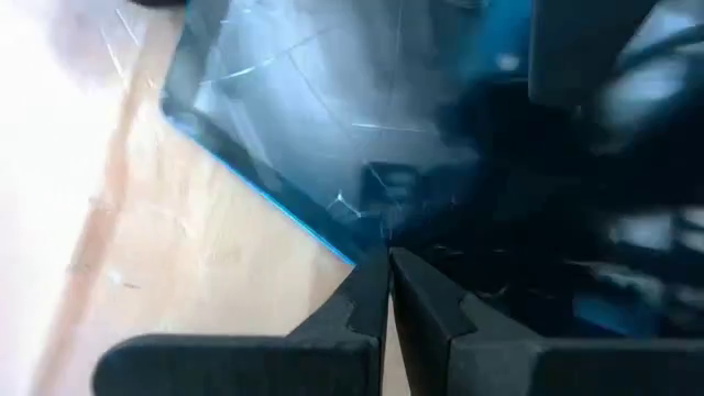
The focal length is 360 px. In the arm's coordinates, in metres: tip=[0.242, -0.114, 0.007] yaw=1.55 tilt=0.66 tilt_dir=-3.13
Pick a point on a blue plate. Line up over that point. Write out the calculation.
Blue plate: pixel (354, 238)
Spot straight below the gripper: (383, 272)
Error right in the image ≈ -0.010 m
Error up in the image ≈ 0.012 m
Image right, in the arm's axes = (cos(yaw), sin(yaw)) = (cos(1.55), sin(1.55)) = (0.021, 1.000)
Image up, in the arm's axes = (-sin(yaw), cos(yaw)) = (-1.000, 0.021)
Move = error right * image right + error up * image up = -0.010 * (0.021, 1.000) + 0.012 * (-1.000, 0.021) = (-0.012, -0.010) m
Target = tip + move = (0.242, -0.114) + (-0.012, -0.010) = (0.230, -0.124) m
Length of the move = sqrt((-0.012)^2 + (-0.010)^2) = 0.016 m
Lined up already (within 0.02 m)? 0.016 < 0.02, so yes
